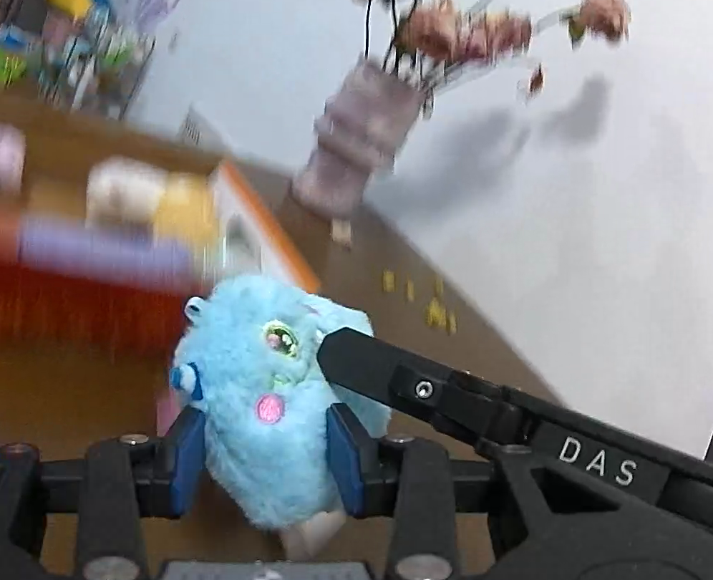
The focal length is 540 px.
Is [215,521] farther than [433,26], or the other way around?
[433,26]

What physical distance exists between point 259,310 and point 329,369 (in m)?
0.029

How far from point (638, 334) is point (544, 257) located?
0.626ft

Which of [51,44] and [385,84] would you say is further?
[51,44]

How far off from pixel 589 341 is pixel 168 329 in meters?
0.621

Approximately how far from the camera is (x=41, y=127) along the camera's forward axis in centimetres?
38.6

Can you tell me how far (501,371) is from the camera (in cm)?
68.5

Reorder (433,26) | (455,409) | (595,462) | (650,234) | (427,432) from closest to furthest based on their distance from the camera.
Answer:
(595,462), (455,409), (427,432), (433,26), (650,234)

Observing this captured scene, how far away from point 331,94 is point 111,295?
1.006 m

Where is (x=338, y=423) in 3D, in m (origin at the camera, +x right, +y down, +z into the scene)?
(-0.004, 0.033, 0.130)

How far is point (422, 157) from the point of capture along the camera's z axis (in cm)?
96.3

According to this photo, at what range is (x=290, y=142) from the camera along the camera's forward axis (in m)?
1.246

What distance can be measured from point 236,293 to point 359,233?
661 millimetres

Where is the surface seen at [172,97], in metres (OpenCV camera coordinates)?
(-0.632, -0.681, 1.718)

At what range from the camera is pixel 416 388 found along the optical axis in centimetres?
15.8

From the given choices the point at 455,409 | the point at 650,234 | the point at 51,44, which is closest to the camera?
the point at 455,409

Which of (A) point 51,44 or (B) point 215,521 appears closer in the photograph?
(B) point 215,521

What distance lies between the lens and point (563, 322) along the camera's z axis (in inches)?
30.00

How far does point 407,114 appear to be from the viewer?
2.449ft

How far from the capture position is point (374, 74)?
2.362 feet

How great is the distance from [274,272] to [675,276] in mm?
560

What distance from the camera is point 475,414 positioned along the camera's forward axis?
14.4 centimetres

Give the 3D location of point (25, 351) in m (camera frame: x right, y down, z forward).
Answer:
(-0.190, 0.037, 0.266)
